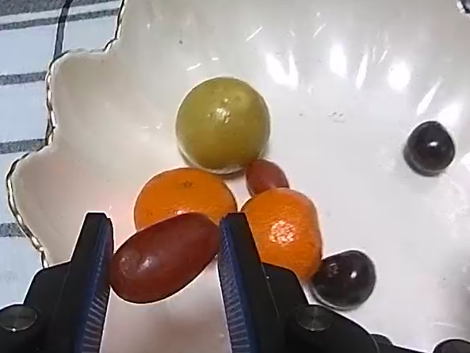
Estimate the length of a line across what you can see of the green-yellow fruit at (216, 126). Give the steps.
True span ≈ 4.6 cm
Edge pixels: (175, 126), (269, 126)
Span in the image = 269 − 175 = 94 px
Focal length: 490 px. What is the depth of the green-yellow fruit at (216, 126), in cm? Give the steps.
Distance = focal length × true span / span in the image = 490 × 4.6 / 94 = 24.0 cm
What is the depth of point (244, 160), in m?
0.24
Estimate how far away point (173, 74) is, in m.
0.27
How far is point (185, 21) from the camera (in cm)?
26.6
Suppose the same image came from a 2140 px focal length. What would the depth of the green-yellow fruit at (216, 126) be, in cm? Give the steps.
Distance = focal length × true span / span in the image = 2140 × 4.6 / 94 = 104.7 cm
